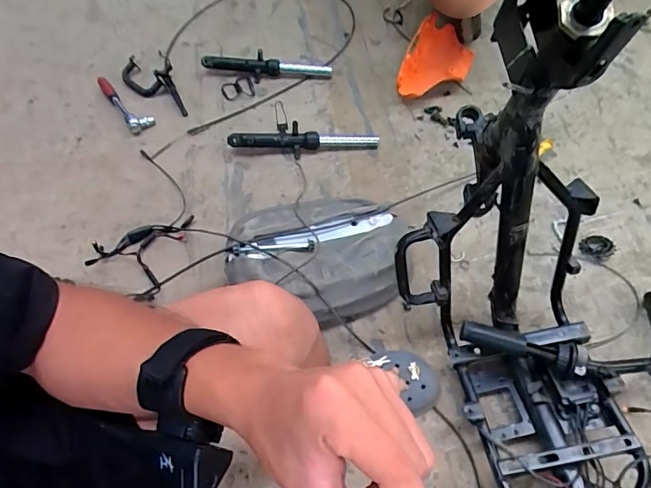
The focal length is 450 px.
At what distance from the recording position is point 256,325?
1.161ft

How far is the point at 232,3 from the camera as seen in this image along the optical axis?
1.13 m

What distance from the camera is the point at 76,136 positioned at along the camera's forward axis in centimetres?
106.4

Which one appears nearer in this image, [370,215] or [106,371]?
[106,371]

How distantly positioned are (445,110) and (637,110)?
0.49 m

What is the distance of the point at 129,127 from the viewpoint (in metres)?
1.02

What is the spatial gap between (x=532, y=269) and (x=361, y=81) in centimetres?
59.3

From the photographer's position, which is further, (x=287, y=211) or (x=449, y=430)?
(x=287, y=211)

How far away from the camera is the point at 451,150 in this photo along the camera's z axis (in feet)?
3.42

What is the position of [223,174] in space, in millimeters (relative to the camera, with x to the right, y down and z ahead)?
(-219, -149, 959)

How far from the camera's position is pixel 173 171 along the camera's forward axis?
1.00 metres

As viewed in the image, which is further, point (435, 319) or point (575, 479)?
point (435, 319)

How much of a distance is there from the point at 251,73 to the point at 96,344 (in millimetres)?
900

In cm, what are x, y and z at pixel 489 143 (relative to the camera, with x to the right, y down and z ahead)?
(22.9, -13.9, 62.0)

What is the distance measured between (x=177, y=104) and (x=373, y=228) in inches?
22.09

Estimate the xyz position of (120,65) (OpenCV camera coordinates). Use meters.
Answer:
(-0.513, -0.448, 1.119)

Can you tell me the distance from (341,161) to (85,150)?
23.57 inches

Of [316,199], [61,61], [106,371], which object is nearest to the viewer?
[106,371]

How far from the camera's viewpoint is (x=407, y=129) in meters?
1.05

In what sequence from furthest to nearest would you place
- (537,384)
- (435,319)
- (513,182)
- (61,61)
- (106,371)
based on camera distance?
(61,61)
(435,319)
(537,384)
(513,182)
(106,371)

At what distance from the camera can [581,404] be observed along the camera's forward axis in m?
0.69

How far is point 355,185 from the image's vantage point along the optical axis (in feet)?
3.26

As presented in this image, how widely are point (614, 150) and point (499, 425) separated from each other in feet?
2.32
